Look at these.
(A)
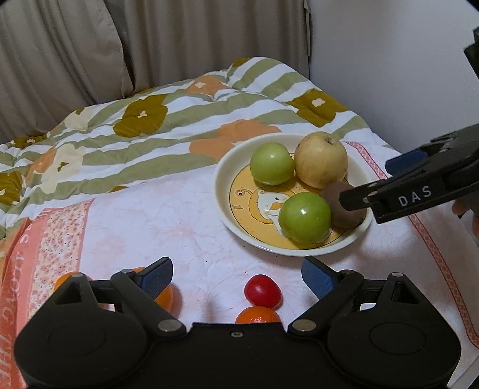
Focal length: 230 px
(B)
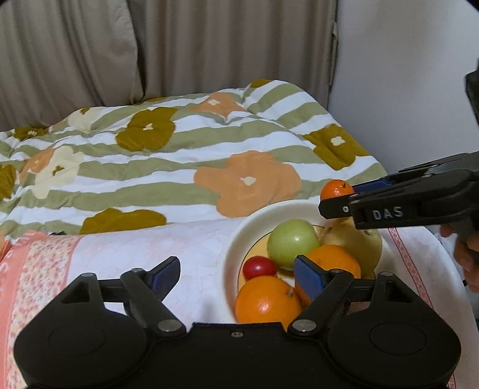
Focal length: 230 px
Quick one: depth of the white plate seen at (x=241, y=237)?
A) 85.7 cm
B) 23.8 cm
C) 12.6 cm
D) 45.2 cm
B)
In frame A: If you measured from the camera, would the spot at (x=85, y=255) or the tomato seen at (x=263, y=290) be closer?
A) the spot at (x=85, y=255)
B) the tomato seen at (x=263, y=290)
B)
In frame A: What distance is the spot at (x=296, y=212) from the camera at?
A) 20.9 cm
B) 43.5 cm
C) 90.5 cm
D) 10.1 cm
A)
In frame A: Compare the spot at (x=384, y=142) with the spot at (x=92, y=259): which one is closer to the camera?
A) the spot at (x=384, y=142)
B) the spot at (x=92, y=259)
B)
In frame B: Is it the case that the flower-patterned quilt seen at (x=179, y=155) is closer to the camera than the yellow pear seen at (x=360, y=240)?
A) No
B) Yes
A)
